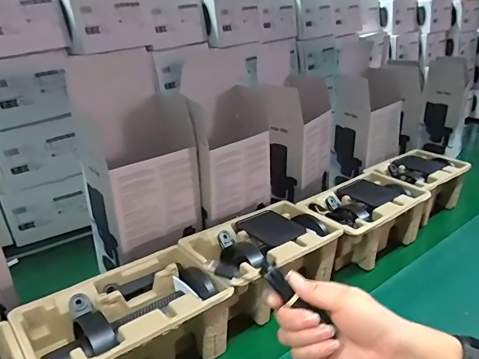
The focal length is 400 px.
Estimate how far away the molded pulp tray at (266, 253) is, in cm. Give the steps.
Endpoints: (178, 242), (342, 232)
Real size ≈ 26.4 cm
Apparent size = √((342 − 178)² + (242 − 232)²) = 164 px
Distance = focal length × real size / apparent size = 400 × 26.4 / 164 = 64.4 cm
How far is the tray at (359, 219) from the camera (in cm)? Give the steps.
Endpoints: (337, 247), (430, 195)
Real size ≈ 20.8 cm
Apparent size = √((430 − 337)² + (247 − 195)²) = 107 px
Distance = focal length × real size / apparent size = 400 × 20.8 / 107 = 77.8 cm
